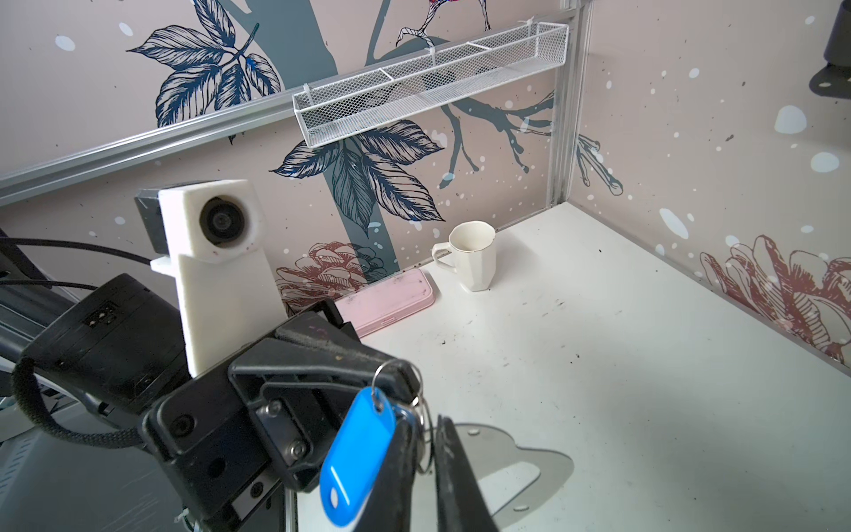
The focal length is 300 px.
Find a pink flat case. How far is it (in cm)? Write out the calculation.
Location: (392, 299)
Opposite edges: (380, 280), (398, 321)
Size in pixels = √((398 − 380)² + (321 − 280)²) = 45 px
Physical size ≈ 9.4 cm
Depth = focal length × physical size / size in pixels = 300 × 9.4 / 45 = 62.7 cm
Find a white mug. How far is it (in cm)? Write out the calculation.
Location: (474, 256)
Opposite edges: (451, 232), (495, 273)
Size in pixels = √((495 − 451)² + (273 − 232)²) = 60 px
Physical size ≈ 11.0 cm
Depth = focal length × physical size / size in pixels = 300 × 11.0 / 60 = 55.0 cm
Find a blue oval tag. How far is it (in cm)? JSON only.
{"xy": [357, 455], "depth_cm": 9.2}
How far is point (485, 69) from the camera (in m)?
0.529
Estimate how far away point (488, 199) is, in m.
0.742
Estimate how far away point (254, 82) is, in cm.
46.1
